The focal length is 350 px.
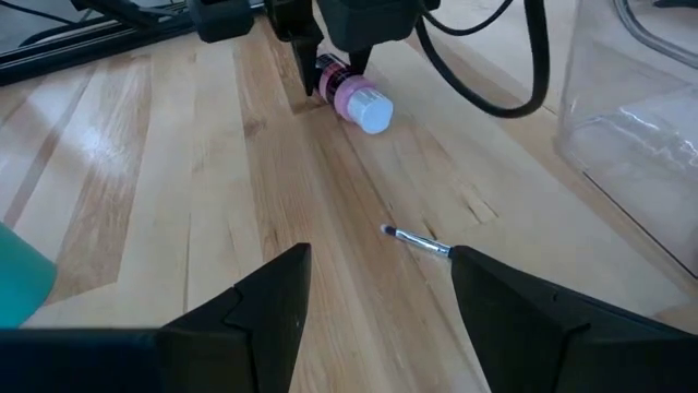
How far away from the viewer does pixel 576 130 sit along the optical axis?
227 mm

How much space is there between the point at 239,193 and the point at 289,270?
17.0cm

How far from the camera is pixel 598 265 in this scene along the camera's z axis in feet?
0.536

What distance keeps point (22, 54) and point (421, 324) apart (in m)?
0.634

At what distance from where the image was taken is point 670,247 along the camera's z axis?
6.43 inches

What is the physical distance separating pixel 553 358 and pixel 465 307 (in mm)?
35

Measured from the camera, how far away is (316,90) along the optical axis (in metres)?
0.302

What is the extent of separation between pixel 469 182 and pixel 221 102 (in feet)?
0.799

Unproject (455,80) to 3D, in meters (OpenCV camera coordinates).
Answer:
(0.084, -0.094, 0.280)

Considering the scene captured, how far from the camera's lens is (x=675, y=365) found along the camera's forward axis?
0.135ft

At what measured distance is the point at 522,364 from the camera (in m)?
0.070

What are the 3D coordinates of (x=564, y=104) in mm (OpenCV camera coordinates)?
(151, -67, 247)

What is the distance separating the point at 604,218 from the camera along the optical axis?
7.07 inches

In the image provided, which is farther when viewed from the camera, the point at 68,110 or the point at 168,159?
the point at 68,110

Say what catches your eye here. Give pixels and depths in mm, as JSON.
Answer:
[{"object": "thin brush", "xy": [418, 242], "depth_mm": 189}]

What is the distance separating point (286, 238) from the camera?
0.678 feet

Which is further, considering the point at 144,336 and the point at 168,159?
the point at 168,159

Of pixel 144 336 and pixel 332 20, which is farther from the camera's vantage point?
pixel 332 20
